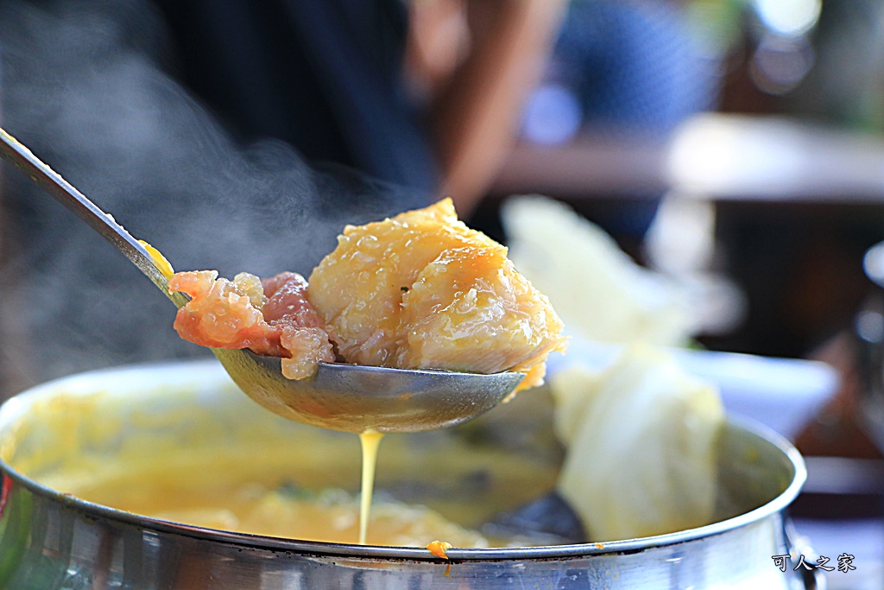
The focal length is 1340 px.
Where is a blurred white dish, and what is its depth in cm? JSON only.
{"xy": [738, 379], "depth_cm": 53.8}
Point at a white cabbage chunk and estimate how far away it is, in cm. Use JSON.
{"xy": [636, 446], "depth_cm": 46.5}
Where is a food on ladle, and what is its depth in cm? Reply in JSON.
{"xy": [383, 302], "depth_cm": 36.6}
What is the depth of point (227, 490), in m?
0.486
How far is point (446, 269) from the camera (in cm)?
35.7
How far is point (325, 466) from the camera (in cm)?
49.9
